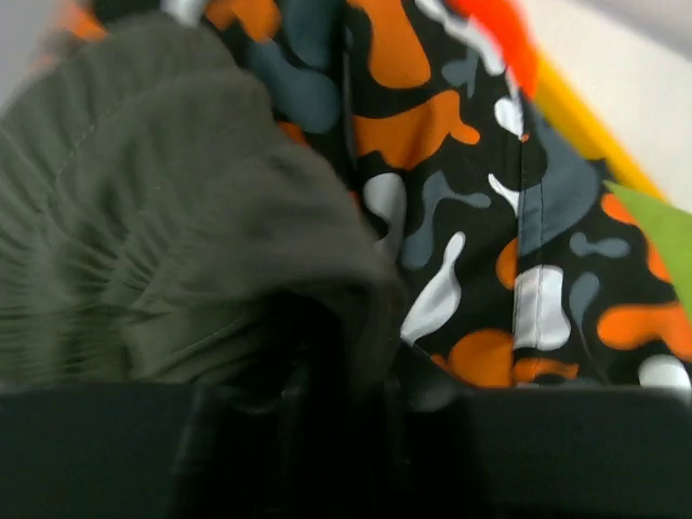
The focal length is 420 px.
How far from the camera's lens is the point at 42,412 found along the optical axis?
0.119 feet

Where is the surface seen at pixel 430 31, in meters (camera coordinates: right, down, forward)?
(0.035, -0.086, 0.161)

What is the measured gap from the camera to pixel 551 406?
3.5 centimetres

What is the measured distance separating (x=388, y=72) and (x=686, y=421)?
0.152m

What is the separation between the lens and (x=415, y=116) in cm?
16.2

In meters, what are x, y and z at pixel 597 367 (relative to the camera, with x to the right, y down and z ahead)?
(0.098, 0.041, 0.160)

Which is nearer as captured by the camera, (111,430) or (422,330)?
(111,430)

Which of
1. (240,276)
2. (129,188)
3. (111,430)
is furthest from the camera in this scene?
(129,188)

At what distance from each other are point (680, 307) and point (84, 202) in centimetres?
22.4

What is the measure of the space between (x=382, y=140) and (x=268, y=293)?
78mm

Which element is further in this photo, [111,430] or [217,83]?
[217,83]

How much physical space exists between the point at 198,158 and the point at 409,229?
0.078 metres

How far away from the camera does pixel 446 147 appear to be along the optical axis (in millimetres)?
161

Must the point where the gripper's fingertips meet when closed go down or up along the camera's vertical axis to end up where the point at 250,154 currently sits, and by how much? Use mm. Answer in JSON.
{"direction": "up", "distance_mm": 53}

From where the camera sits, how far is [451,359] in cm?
15.6

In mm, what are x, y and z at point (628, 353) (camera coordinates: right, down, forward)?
(111, 35, 160)

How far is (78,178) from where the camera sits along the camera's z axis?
15.1cm

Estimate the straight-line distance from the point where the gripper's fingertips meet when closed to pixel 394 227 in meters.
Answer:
0.038

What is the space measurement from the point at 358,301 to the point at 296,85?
96mm

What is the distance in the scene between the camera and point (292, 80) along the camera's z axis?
0.543 feet

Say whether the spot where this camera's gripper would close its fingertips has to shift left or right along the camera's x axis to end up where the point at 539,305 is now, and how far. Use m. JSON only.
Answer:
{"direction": "right", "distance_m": 0.077}

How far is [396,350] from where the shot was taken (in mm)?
101

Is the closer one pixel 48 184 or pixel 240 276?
pixel 240 276

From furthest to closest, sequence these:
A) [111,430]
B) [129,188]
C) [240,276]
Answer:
[129,188] > [240,276] > [111,430]

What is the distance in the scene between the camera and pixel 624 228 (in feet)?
0.544

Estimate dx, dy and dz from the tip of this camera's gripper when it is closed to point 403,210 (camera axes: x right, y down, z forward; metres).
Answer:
(0.026, -0.036, 0.012)

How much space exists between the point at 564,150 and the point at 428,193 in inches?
2.39
